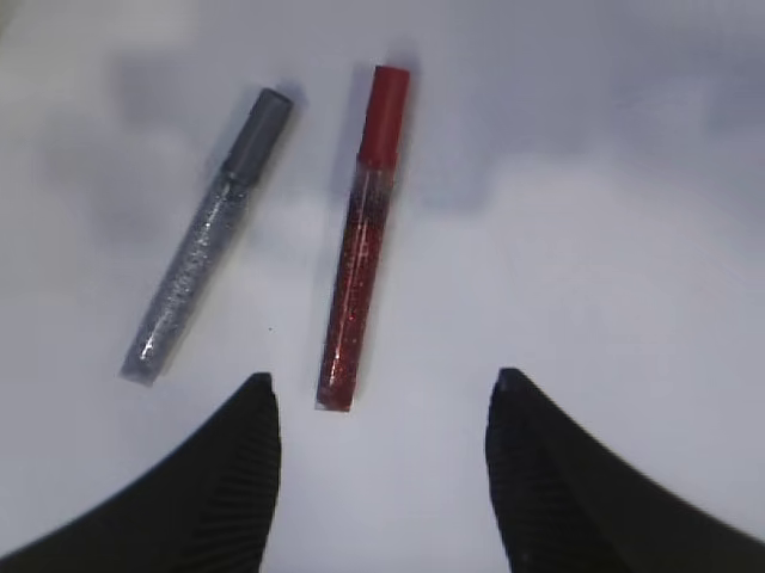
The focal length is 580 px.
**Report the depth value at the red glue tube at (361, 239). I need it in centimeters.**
~21 cm

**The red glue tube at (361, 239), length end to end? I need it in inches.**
~5 in

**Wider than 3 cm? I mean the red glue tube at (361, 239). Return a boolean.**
false

